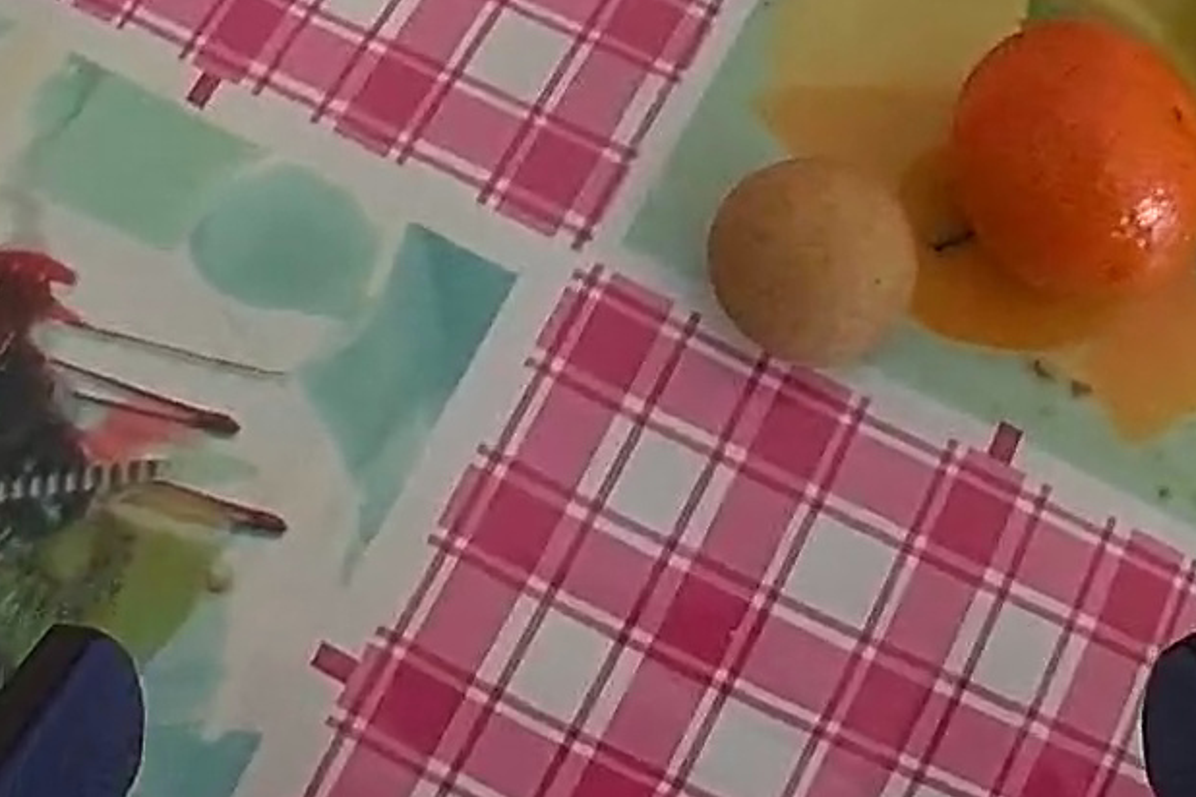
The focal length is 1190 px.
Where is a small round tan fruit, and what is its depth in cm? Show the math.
Location: (807, 240)
Opposite edges: (708, 232), (909, 289)
Span in the image = √((909 − 708)² + (289 − 232)²) = 209 px
Actual span ≈ 2.5 cm
Depth = focal length × actual span ÷ span in the image = 1190 × 2.5 ÷ 209 = 14.2 cm
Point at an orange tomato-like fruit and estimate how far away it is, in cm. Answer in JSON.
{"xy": [1086, 163], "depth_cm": 13.5}
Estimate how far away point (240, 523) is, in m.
0.147
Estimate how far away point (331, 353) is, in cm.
15.5
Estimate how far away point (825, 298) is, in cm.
13.9
